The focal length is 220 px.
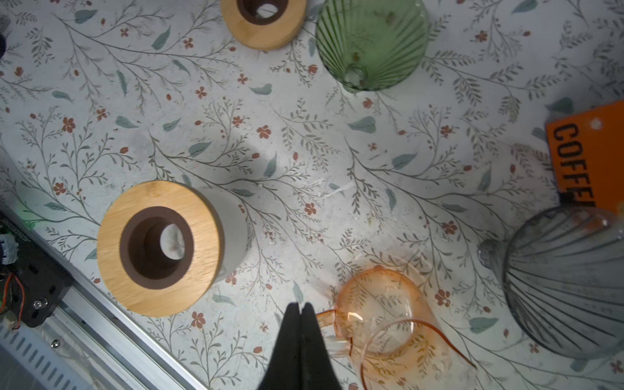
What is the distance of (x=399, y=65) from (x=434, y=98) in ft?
0.309

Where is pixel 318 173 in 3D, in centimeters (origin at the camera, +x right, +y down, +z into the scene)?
(2.0, -1.9, 26.5)

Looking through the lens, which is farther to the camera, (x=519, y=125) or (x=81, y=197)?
(x=81, y=197)

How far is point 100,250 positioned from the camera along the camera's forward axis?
6.85 inches

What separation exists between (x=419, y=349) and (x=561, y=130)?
0.274 metres

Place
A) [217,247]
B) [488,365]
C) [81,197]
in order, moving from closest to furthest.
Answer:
[217,247], [488,365], [81,197]

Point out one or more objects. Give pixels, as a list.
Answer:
- single white mug (233,233)

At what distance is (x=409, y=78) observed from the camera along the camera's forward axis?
10.33 inches

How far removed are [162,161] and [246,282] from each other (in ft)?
0.579

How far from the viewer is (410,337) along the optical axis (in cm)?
25.3

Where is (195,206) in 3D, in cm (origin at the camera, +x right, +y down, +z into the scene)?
(-8.3, 1.2, 17.1)

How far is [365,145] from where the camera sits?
0.263m

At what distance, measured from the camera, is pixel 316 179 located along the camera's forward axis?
0.869 feet

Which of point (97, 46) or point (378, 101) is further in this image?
point (97, 46)

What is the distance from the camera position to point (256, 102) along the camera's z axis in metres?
0.272

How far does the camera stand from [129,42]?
28.3 centimetres

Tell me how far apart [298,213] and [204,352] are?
194mm

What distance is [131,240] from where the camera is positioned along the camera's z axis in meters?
0.175
